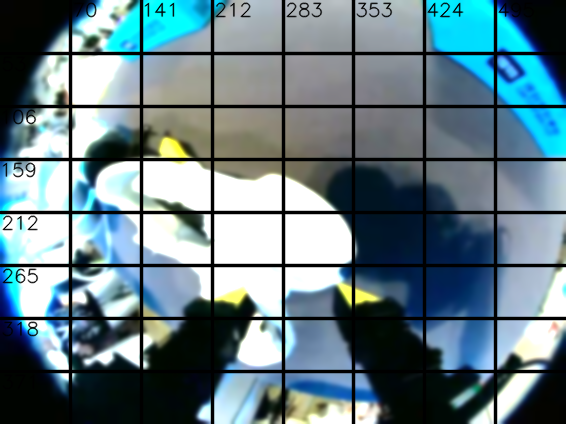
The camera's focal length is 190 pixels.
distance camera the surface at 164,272 26.8 centimeters
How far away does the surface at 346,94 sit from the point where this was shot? 16.8 centimeters
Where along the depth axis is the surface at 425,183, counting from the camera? 16.5 centimeters
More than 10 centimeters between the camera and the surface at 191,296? yep
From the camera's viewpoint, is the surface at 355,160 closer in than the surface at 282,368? yep
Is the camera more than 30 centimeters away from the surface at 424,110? nope
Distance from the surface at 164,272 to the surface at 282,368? 27.2 centimeters
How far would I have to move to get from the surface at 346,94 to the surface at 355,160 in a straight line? 7.8 centimeters
